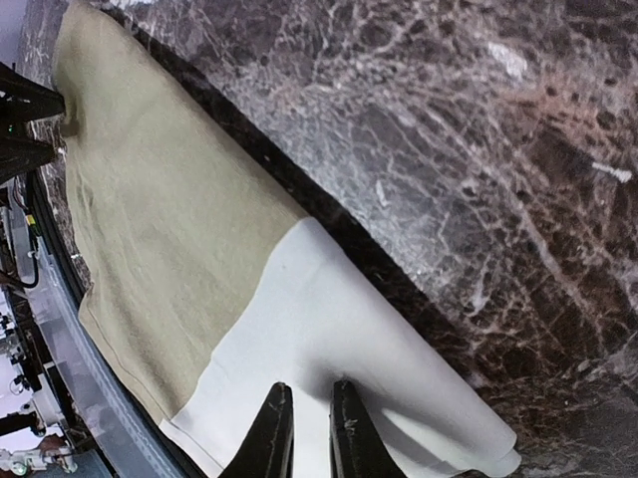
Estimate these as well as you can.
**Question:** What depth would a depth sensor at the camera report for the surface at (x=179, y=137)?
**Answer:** I'd say 9.9 centimetres.

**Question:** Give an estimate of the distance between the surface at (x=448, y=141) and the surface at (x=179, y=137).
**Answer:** Around 7.8 centimetres.

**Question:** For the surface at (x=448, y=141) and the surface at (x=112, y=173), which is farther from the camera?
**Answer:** My answer is the surface at (x=112, y=173).

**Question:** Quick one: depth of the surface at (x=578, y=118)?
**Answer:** Close to 4.7 centimetres.

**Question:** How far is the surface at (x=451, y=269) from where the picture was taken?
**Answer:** Approximately 6.9 centimetres.

